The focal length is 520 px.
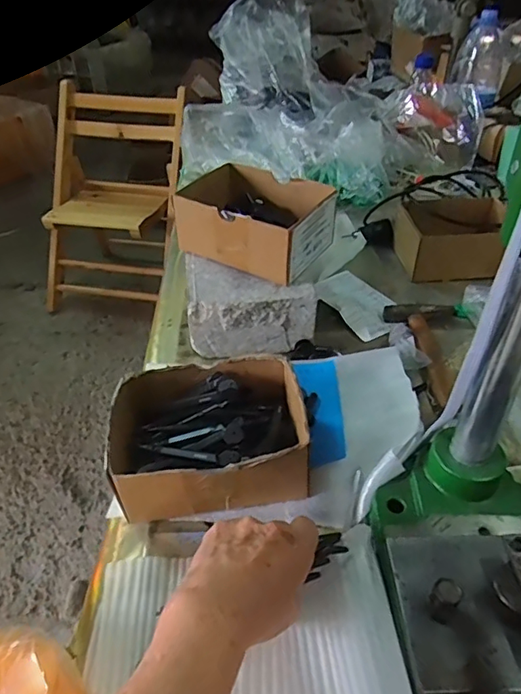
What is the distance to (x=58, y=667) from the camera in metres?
0.33

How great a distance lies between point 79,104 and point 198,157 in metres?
0.72

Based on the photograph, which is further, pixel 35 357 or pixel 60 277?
pixel 60 277

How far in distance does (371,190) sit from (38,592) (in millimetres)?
913

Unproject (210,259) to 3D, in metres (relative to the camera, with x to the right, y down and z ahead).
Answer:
(-0.059, -0.103, 0.614)

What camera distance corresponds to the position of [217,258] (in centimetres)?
60.9

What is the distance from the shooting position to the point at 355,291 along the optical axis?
701 mm

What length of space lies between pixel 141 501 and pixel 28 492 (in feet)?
2.59

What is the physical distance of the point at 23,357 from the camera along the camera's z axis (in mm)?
1388

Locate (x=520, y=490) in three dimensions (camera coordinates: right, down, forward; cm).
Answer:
(21.5, 11.9, 43.2)

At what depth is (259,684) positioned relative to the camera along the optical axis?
317 millimetres

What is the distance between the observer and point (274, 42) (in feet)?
3.71

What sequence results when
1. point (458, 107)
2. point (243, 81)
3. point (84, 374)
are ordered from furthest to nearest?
point (84, 374)
point (243, 81)
point (458, 107)

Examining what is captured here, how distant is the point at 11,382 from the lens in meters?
1.31

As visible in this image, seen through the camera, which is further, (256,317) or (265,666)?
(256,317)

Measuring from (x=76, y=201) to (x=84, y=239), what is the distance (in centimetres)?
24.8

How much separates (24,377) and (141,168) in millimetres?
1158

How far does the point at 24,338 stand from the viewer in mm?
1436

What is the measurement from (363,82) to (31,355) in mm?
1771

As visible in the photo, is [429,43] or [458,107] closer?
[458,107]

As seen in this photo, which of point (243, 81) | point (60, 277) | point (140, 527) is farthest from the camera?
point (60, 277)

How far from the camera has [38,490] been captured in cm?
108.9

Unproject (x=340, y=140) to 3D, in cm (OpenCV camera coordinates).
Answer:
(13.1, -34.0, 85.9)
